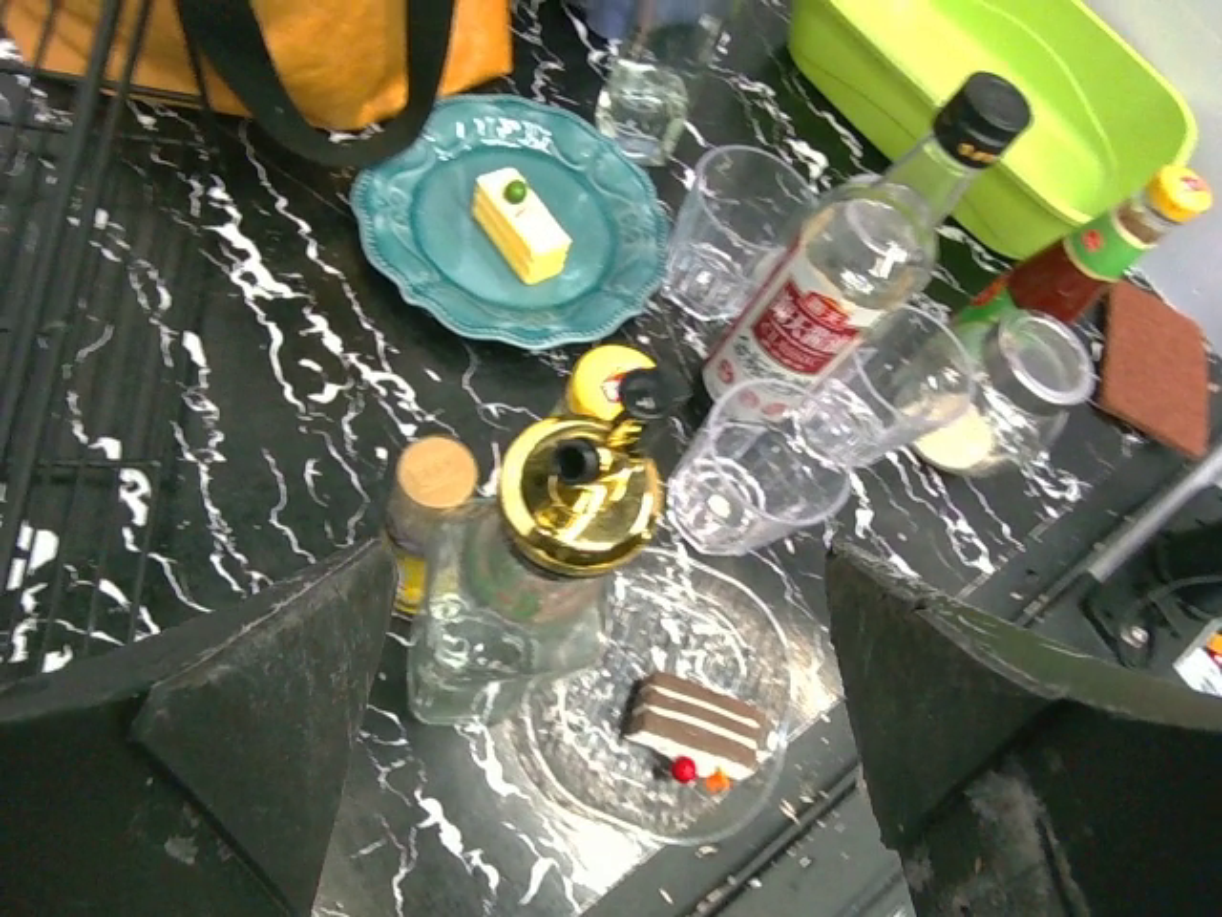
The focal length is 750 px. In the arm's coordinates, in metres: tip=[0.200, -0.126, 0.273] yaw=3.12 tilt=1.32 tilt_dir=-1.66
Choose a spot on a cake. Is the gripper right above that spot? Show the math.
Cake: at (520, 224)
Where the gripper would land: (592, 574)
Error right in the image ~ 0.001 m
Error up in the image ~ 0.280 m
Image right, in the arm's axes = (cos(yaw), sin(yaw)) = (cos(3.12), sin(3.12)) = (-1.000, 0.022)
Image up, in the arm's axes = (-sin(yaw), cos(yaw)) = (-0.022, -1.000)
Move = error right * image right + error up * image up = 0.001 * (-1.000, 0.022) + 0.280 * (-0.022, -1.000) = (-0.007, -0.280) m
Target = tip + move = (0.200, -0.126) + (-0.007, -0.280) = (0.193, -0.406) m
Distance to move = sqrt((-0.007)**2 + (-0.280)**2) = 0.280 m
Lined up (within 0.02 m)? 0.280 >= 0.02, so no
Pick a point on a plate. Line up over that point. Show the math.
Plate: at (422, 237)
Where the gripper would land: (592, 574)
Error right in the image ~ -0.055 m
Error up in the image ~ 0.288 m
Image right, in the arm's axes = (cos(yaw), sin(yaw)) = (cos(3.12), sin(3.12)) = (-1.000, 0.022)
Image up, in the arm's axes = (-sin(yaw), cos(yaw)) = (-0.022, -1.000)
Move = error right * image right + error up * image up = -0.055 * (-1.000, 0.022) + 0.288 * (-0.022, -1.000) = (0.049, -0.289) m
Target = tip + move = (0.200, -0.126) + (0.049, -0.289) = (0.249, -0.415) m
Distance to move = sqrt(0.049**2 + (-0.289)**2) = 0.293 m
Lined up before the move (within 0.02 m)? 0.293 >= 0.02, so no
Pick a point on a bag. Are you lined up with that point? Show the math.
Bag: at (333, 65)
Where the gripper would land: (592, 574)
Error right in the image ~ -0.120 m
Error up in the image ~ 0.351 m
Image right, in the arm's axes = (cos(yaw), sin(yaw)) = (cos(3.12), sin(3.12)) = (-1.000, 0.022)
Image up, in the arm's axes = (-sin(yaw), cos(yaw)) = (-0.022, -1.000)
Move = error right * image right + error up * image up = -0.120 * (-1.000, 0.022) + 0.351 * (-0.022, -1.000) = (0.112, -0.354) m
Target = tip + move = (0.200, -0.126) + (0.112, -0.354) = (0.312, -0.480) m
Distance to move = sqrt(0.112**2 + (-0.354)**2) = 0.371 m
Lined up (within 0.02 m)? 0.371 >= 0.02, so no
